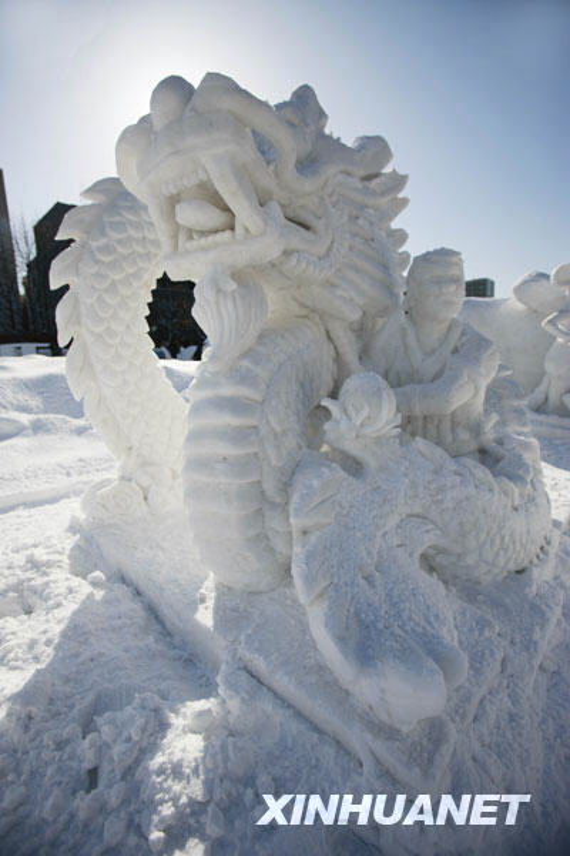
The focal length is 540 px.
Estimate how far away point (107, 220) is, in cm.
251.3
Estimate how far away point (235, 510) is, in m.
1.78
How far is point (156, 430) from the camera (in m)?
2.86
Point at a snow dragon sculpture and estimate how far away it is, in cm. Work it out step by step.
Position in the image: (274, 377)
Edges: (154, 92), (451, 685)
Size in the image = sqrt((451 - 154)^2 + (685 - 92)^2) = 663 px
Physical size: about 227.9 cm
Depth = focal length * physical size / size in the image = 540 * 227.9 / 663 = 185.6 cm
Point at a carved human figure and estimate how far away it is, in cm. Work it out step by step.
Position in the image: (436, 357)
Edges: (423, 253), (451, 454)
Size in the image = sqrt((451 - 423)^2 + (454 - 253)^2) = 203 px
Physical size: about 82.2 cm
Depth = focal length * physical size / size in the image = 540 * 82.2 / 203 = 218.7 cm
